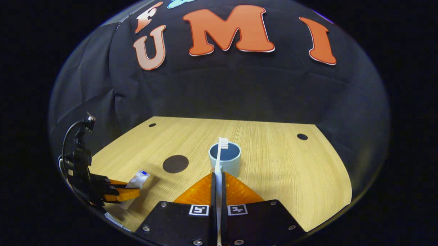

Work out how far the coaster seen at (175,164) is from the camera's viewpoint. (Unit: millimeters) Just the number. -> 331
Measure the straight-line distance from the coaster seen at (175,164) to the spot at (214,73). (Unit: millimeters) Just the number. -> 445
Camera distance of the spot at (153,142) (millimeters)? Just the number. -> 458
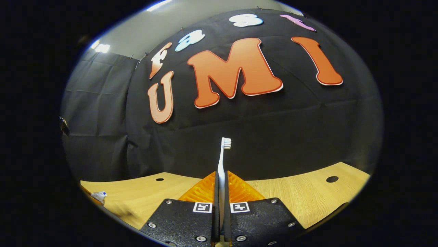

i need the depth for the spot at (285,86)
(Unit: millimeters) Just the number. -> 312
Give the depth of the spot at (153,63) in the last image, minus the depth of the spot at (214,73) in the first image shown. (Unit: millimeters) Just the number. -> 115
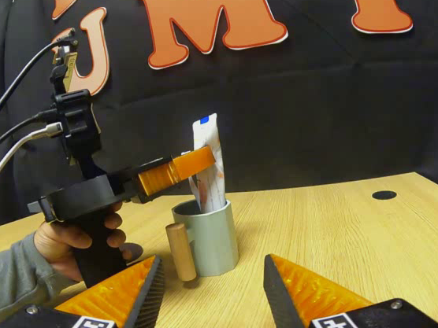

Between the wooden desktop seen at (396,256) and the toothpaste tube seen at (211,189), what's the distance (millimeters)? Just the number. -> 263
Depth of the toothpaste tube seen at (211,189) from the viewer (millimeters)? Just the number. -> 302
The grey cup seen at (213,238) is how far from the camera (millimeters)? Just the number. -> 297
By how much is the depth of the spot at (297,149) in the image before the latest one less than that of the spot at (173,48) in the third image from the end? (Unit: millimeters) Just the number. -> 94
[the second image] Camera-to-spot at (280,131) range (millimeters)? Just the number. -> 350
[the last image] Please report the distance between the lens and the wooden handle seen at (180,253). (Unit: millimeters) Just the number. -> 262
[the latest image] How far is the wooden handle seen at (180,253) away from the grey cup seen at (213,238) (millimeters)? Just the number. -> 51
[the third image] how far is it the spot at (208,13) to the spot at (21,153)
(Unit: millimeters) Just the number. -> 886
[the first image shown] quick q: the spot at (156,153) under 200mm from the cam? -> No.
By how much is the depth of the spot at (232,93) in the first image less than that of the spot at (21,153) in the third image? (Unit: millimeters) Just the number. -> 251
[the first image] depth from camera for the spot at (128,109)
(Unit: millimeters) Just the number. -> 682
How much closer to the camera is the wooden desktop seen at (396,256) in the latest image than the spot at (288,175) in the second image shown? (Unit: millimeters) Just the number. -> 109
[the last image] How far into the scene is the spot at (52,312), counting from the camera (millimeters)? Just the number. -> 67
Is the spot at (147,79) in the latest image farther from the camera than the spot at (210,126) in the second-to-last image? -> Yes.
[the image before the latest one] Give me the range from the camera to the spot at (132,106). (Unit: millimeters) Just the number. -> 674
